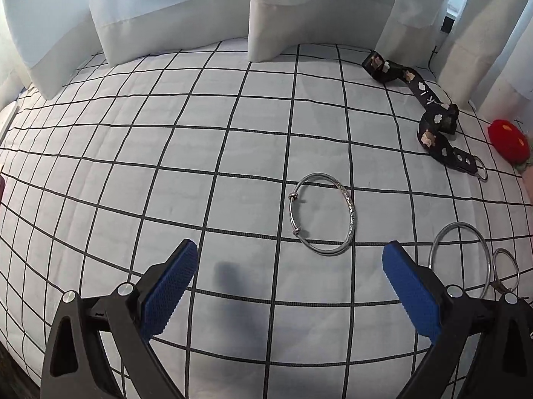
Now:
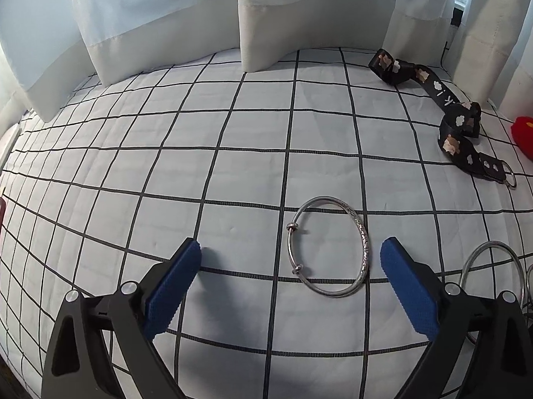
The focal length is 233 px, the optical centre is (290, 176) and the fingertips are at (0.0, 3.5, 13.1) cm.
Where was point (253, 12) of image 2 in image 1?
[264, 9]
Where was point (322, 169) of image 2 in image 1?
[317, 150]
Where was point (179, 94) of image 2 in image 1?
[189, 78]
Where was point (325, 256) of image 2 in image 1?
[319, 221]
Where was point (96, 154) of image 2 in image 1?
[108, 130]
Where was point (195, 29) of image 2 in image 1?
[205, 17]
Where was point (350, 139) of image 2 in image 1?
[342, 128]
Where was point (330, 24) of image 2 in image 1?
[330, 23]
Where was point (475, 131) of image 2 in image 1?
[452, 129]
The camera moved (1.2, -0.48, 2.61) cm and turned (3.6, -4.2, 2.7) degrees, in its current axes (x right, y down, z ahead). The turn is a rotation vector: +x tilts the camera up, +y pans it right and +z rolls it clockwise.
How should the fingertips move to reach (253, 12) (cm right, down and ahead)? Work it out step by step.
In image 1: (264, 9)
Lens distortion: noticeable, but triangulation still works here
Without the rotation = (264, 9) rotated by (-3.6, 4.2, -2.7) degrees = (275, 32)
Parallax in x = 275 - 253 = 22 px
Pixels from centre = 275 - 290 = -15 px
Depth = (focal length * move right - pixels from centre * move ahead) / parallax = (233 * 1.2 - (-15) * 2.61) / 22 = (279.6 - (-39.15)) / 22 = 318.75 / 22 = 14.5 cm
Right of the camera ≈ -2.9 cm
Down from the camera ≈ -12.7 cm
Offset = (right, down, depth) - fingertips = (-2.9, -12.7, 14.5) - (0.0, 3.5, 13.1) = (-2.9, -16.2, 1.4) cm
Between the fingers? no
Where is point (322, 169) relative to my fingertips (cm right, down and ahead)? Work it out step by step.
In image 1: (317, 150)
Lens distortion: too large to triangulate
Depth ≈ 13.8 cm
Right of the camera = (x - centre x) * depth / focal length = (322 - 290) * 13.8 / 233 = 1.9 cm
Down from the camera = (y - centre y) * depth / focal length = (169 - 176) * 13.8 / 233 = -0.4 cm
Offset = (right, down, depth) - fingertips = (1.9, -0.4, 13.8) - (0.0, 3.5, 13.1) = (1.9, -3.9, 0.7) cm
Between the fingers? no
